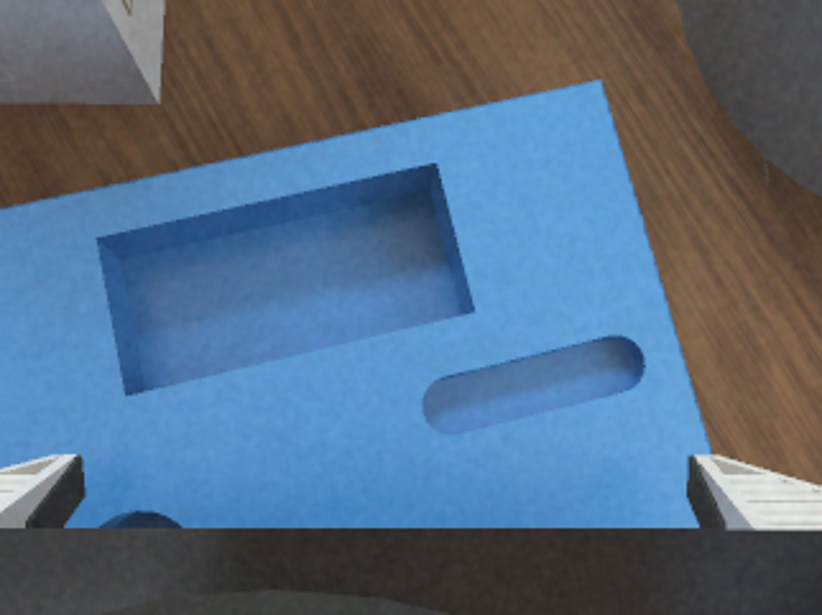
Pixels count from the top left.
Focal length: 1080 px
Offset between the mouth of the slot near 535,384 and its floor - 0.006 m
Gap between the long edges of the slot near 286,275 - 0.025 m
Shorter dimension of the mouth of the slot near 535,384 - 0.009 m
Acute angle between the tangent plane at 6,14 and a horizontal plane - 90°
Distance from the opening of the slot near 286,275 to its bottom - 0.018 m
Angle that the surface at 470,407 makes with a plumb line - 90°
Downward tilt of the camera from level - 81°
